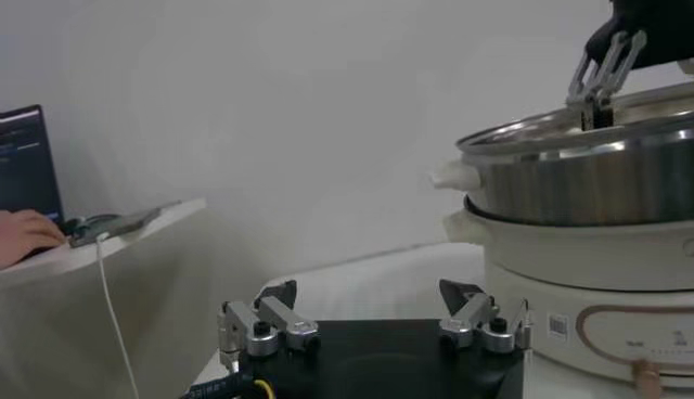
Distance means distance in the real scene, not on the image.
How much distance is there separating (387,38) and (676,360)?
0.606 meters

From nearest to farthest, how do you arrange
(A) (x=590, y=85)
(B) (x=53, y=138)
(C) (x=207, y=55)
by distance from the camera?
(A) (x=590, y=85), (C) (x=207, y=55), (B) (x=53, y=138)

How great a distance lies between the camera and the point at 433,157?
70.3 centimetres

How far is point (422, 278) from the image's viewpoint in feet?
1.975

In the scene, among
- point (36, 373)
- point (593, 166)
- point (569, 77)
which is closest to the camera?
point (593, 166)

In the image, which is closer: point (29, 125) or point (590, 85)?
point (590, 85)

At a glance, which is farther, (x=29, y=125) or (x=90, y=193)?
(x=90, y=193)

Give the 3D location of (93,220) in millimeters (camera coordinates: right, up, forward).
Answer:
(-472, -33, 648)

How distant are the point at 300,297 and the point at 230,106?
403 mm

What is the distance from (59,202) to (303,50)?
56.2cm

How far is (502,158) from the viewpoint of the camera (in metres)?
0.307

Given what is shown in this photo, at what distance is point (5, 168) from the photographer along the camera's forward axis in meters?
0.691

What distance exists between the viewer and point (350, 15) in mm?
659

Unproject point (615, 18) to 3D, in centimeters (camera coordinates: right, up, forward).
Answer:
(20.1, 14.0, 26.8)

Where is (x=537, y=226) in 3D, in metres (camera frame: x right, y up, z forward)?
(0.155, -0.019, 0.295)

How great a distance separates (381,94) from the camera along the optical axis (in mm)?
685

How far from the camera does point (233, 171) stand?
2.455 feet

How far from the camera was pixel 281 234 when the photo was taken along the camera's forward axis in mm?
768

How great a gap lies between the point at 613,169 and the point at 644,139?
2.6cm

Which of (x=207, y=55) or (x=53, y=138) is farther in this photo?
(x=53, y=138)

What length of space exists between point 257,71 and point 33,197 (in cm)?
50.3

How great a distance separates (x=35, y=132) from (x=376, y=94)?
67.2cm

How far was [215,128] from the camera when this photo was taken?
73.2cm
